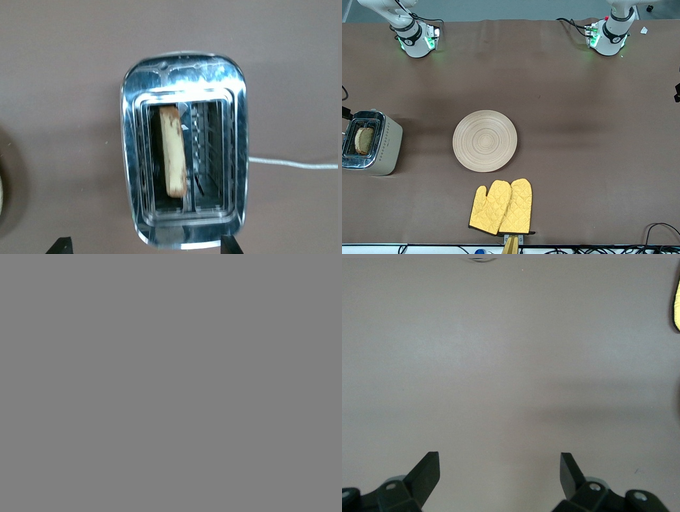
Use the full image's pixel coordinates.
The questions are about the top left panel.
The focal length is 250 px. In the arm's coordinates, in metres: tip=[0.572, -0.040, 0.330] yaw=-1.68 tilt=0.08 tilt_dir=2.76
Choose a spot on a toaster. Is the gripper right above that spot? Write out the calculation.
Toaster: pixel (189, 229)
Spot straight below the gripper: (156, 171)
Gap right in the image ≈ 0.042 m
Gap up in the image ≈ -0.074 m
Image right, in the arm's axes = (cos(yaw), sin(yaw)) = (cos(-1.68), sin(-1.68)) = (-0.109, -0.994)
Image up, in the arm's axes = (-sin(yaw), cos(yaw)) = (0.994, -0.109)
Move = gap right × image right + gap up × image up = 0.042 × (-0.109, -0.994) + (-0.074) × (0.994, -0.109) = (-0.078, -0.034) m
Goal = tip + move = (0.572, -0.040) + (-0.078, -0.034) = (0.494, -0.074) m
Distance to move = √((-0.078)² + (-0.034)²) = 0.085 m
Lined up (within 0.02 m)? 0.085 ≥ 0.02, so no
